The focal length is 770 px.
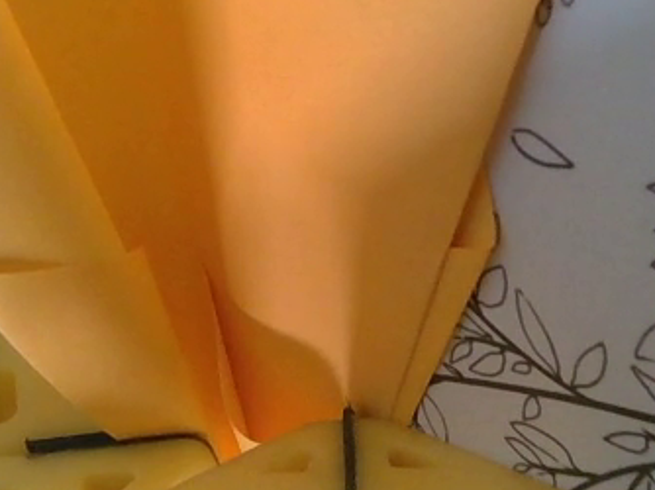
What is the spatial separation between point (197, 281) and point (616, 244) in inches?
1.89

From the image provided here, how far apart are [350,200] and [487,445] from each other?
0.029 metres

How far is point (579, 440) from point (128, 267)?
0.046 meters

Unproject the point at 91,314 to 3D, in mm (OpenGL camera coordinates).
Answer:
(-25, -7, -82)

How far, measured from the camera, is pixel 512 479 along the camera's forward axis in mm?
77

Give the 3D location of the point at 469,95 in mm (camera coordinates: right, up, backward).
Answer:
(11, 12, -60)

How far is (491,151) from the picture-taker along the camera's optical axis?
2.53 inches

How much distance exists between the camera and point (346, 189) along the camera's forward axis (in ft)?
0.233

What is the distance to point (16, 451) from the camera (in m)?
0.095

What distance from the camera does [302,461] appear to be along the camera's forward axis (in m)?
0.083

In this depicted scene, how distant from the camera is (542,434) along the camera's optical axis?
7.3 cm

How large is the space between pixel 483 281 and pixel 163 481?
4.8 centimetres

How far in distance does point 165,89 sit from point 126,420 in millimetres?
42

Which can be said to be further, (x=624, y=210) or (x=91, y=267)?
(x=91, y=267)

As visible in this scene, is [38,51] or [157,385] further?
[157,385]

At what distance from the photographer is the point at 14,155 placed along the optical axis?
0.072m

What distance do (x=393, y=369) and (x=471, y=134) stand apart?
0.030m

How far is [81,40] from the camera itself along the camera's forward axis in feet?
0.232

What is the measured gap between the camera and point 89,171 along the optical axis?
0.076 meters

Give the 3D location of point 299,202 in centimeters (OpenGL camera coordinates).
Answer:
(-0.3, 0.4, -7.5)
